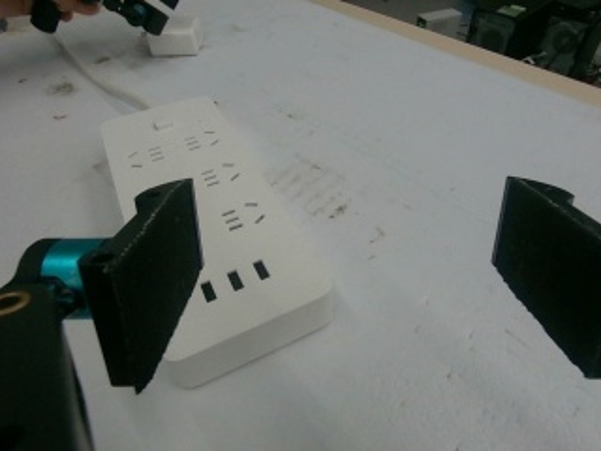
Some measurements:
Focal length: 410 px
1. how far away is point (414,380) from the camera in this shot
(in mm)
Roughly 195mm
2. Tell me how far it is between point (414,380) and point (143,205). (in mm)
Roughly 157mm
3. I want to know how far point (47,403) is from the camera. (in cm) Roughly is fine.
Roughly 5cm
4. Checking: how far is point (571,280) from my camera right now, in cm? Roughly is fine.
Roughly 8cm
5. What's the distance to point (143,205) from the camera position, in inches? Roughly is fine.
Roughly 4in
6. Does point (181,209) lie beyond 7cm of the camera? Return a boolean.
True
